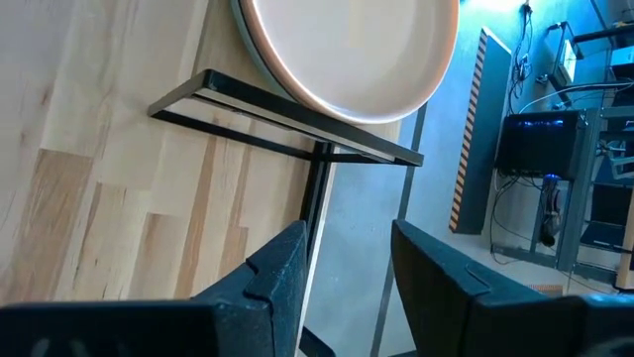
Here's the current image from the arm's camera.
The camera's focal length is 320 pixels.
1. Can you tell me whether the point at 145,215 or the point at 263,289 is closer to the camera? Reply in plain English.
Of the point at 145,215 and the point at 263,289, the shallower in depth is the point at 263,289.
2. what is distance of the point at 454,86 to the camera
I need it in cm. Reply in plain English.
Measured from the camera, the point at 454,86 is 213.0 cm away.
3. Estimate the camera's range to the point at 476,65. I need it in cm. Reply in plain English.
Seen from the camera, the point at 476,65 lies at a depth of 227.1 cm.
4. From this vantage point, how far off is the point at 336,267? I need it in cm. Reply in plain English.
The depth of the point at 336,267 is 164.5 cm.
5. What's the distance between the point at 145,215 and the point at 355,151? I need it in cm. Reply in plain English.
As the crow flies, the point at 145,215 to the point at 355,151 is 21.9 cm.
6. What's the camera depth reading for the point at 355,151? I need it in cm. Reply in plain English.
Measured from the camera, the point at 355,151 is 28.1 cm away.
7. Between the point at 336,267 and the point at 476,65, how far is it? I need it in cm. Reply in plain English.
A string stretched from the point at 476,65 to the point at 336,267 would measure 173.4 cm.
